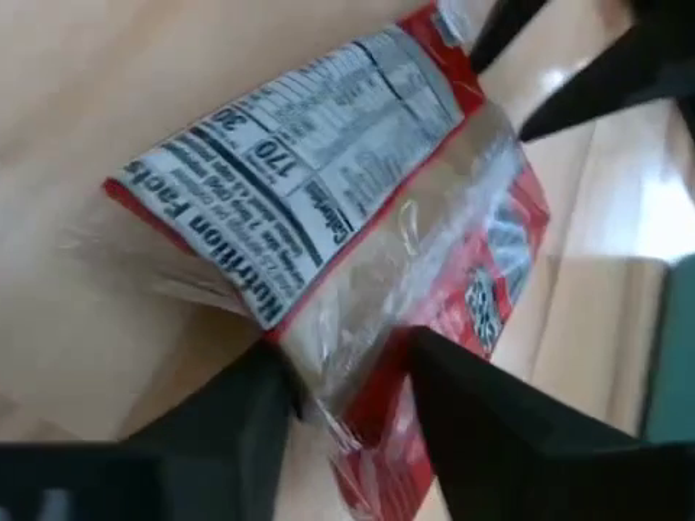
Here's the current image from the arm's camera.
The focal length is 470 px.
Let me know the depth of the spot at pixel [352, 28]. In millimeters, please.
150

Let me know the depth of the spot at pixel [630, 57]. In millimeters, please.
159

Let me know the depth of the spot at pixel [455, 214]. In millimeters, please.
127

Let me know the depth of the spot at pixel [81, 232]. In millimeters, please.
88

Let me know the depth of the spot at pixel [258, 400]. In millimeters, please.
68

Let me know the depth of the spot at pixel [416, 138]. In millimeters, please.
125

